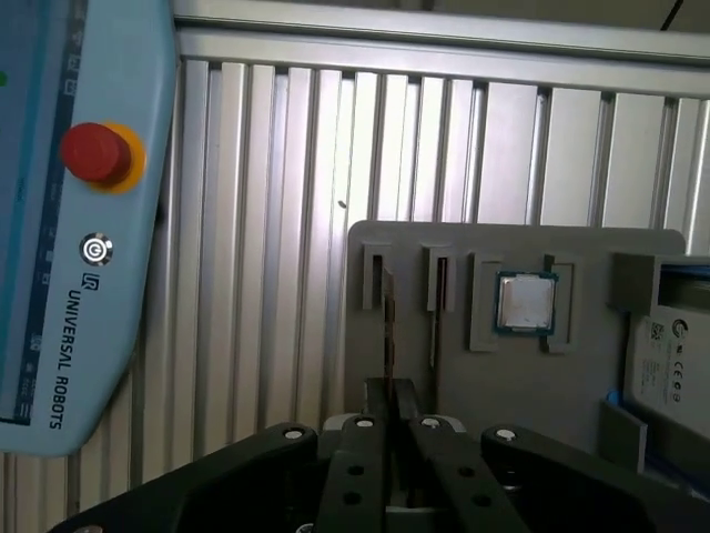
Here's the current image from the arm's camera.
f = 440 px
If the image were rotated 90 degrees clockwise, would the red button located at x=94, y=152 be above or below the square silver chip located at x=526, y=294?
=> Above.
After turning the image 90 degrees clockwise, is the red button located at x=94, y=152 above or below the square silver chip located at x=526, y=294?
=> Above.
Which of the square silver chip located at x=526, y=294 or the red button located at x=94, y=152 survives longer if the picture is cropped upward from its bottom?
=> The red button.
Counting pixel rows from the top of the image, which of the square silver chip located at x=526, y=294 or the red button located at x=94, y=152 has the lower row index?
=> The red button.
